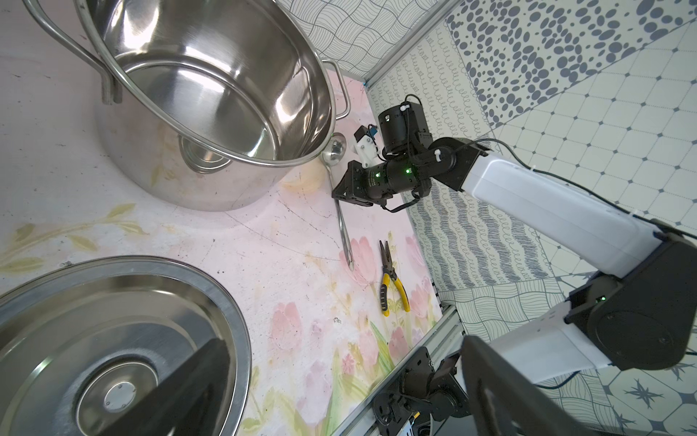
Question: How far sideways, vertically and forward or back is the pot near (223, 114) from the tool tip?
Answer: Left by 20.8 centimeters, then up by 3.9 centimeters, then forward by 38.7 centimeters.

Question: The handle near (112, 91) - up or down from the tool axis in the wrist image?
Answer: Up.

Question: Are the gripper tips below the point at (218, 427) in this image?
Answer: No.

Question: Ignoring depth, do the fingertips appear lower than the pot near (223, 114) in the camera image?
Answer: Yes.

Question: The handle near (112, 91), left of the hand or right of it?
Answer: Left.

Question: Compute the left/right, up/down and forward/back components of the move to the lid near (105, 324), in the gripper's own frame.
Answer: Left by 24.3 centimeters, then down by 11.9 centimeters, then forward by 11.1 centimeters.

